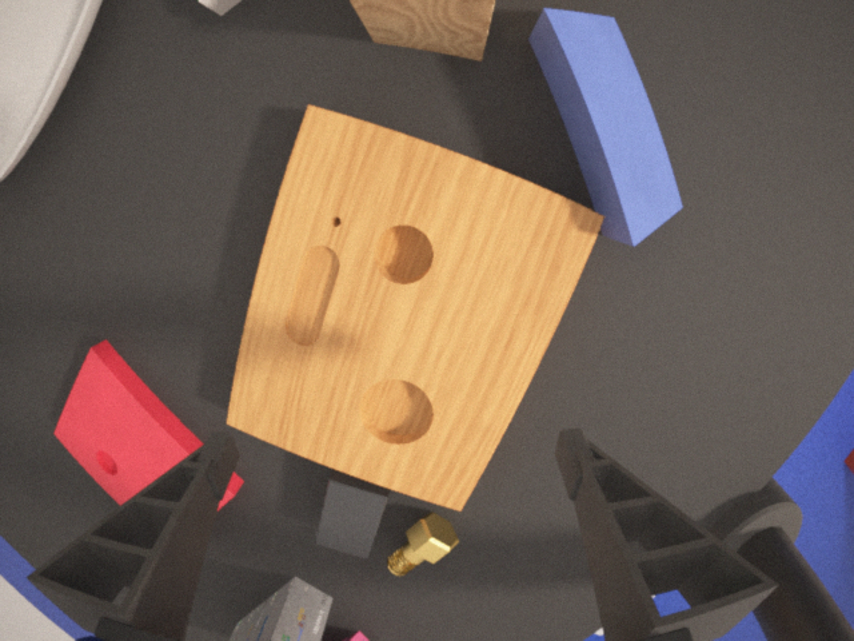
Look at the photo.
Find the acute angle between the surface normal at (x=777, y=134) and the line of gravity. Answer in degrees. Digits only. 0
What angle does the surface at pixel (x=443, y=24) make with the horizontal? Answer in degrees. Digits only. 90
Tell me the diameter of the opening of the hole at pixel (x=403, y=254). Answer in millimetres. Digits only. 25
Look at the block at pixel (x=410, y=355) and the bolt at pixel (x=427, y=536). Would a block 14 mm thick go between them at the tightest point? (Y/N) Y
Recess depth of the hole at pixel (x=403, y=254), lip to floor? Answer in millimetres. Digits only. 13
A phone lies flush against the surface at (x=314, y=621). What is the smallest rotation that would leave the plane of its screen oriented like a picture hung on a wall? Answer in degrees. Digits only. 0
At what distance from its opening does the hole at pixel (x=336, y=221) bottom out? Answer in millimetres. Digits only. 7
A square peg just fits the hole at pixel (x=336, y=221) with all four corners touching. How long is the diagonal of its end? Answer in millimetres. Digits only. 4
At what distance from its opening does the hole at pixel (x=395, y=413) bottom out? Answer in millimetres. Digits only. 9
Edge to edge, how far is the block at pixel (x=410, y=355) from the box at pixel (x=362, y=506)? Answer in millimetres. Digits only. 6
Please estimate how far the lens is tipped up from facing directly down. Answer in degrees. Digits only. 17
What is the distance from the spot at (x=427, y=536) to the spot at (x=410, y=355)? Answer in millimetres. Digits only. 109
